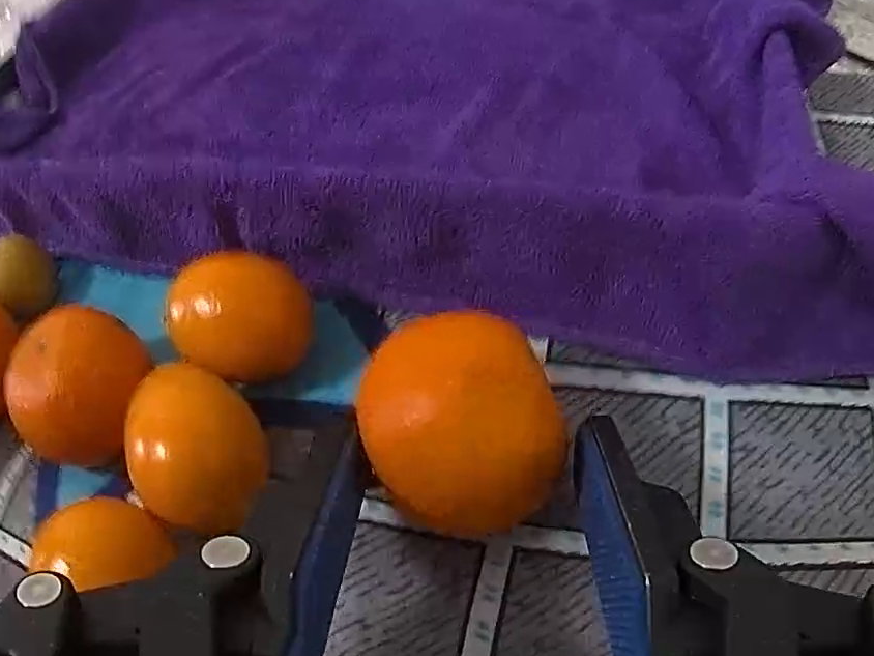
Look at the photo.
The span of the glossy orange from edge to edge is 3 cm.
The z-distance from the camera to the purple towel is 21 cm.
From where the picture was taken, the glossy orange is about 10 cm away.
